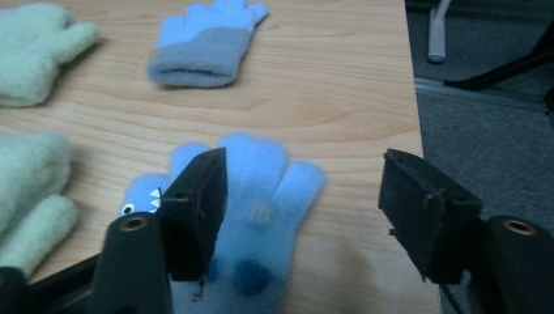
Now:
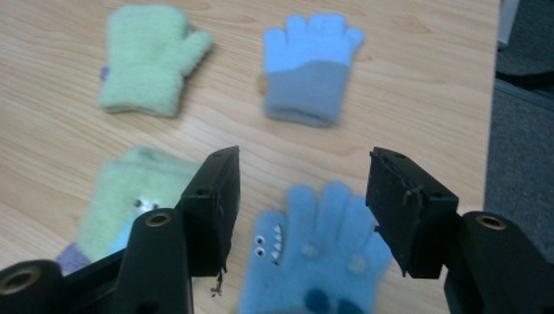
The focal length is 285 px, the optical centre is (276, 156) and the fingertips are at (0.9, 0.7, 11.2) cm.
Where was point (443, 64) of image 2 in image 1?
[354, 21]
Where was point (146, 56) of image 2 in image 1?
[10, 45]
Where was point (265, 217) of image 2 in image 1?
[140, 186]
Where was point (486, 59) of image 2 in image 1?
[397, 11]
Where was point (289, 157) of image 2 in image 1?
[182, 121]
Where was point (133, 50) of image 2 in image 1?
out of view
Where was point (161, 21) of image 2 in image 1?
[35, 16]
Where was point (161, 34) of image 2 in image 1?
[34, 26]
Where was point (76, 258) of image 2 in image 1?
out of view
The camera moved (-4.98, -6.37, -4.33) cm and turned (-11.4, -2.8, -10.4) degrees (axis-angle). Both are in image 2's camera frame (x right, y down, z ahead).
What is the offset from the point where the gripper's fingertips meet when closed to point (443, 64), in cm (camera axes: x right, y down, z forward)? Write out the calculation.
Match in image 1: (354, 21)
Lens distortion: small
With the camera's turn undone = (354, 21) rotated by (11.4, 2.8, 10.4) degrees = (412, -39)
Disparity in y = -39 - 64 = -103 px
Pixels from centre = -39 - 156 = -195 px
Depth = (focal length * move down - pixels from centre * move ahead) / disparity = (285 * (-6.37) - (-195) * (-4.33)) / (-103) = (-1815.45 - 844.35) / (-103) = -2659.8 / (-103) = 25.8 cm
Right of the camera ~ 15.3 cm
Down from the camera ~ -8.4 cm
Offset = (right, down, depth) - fingertips = (15.3, -8.4, 25.8) - (0.9, 0.7, 11.2) = (14.4, -9.1, 14.6) cm
Between the fingers? no
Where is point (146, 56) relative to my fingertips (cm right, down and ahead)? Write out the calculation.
Match in image 1: (10, 45)
Lens distortion: small
With the camera's turn undone = (10, 45) rotated by (11.4, 2.8, 10.4) degrees = (36, -71)
Disparity in y = -71 - 56 = -127 px
Pixels from centre = -71 - 156 = -227 px
Depth = (focal length * move down - pixels from centre * move ahead) / disparity = (285 * (-6.37) - (-227) * (-4.33)) / (-127) = (-1815.45 - 982.91) / (-127) = -2798.36 / (-127) = 22.0 cm
Right of the camera = (x - centre x) * depth / focal length = (146 - 276) * 22.0 / 285 = -10.0 cm
Down from the camera = (y - centre y) * depth / focal length = (56 - 156) * 22.0 / 285 = -7.7 cm
Offset = (right, down, depth) - fingertips = (-10.0, -7.7, 22.0) - (0.9, 0.7, 11.2) = (-10.9, -8.4, 10.8) cm
Between the fingers? no
